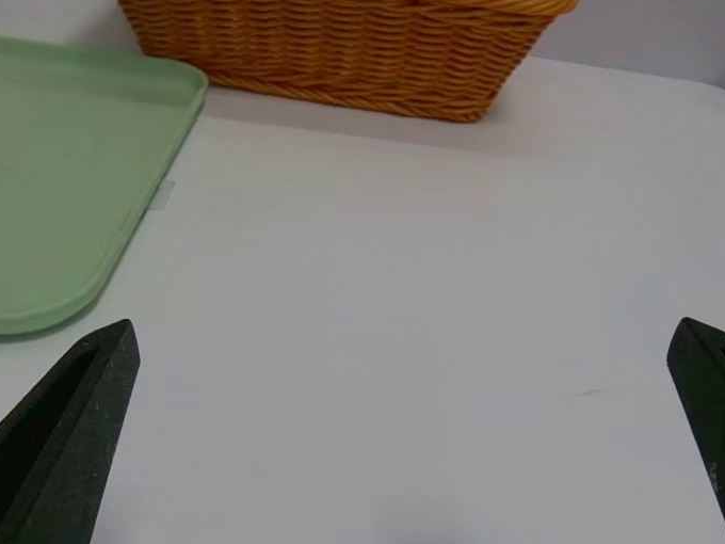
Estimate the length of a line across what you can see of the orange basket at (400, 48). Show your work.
Real size ~ 23.7 cm
Opposite edges: (144, 52), (528, 52)
Size in pixels = 528 - 144 = 384 px
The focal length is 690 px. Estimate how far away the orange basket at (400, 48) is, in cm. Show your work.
Distance = focal length * real size / size in pixels = 690 * 23.7 / 384 = 42.6 cm
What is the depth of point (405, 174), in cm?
38.9
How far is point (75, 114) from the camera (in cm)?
39.2
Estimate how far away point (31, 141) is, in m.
0.364
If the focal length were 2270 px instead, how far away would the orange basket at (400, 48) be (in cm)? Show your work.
Distance = focal length * real size / size in pixels = 2270 * 23.7 / 384 = 140.1 cm
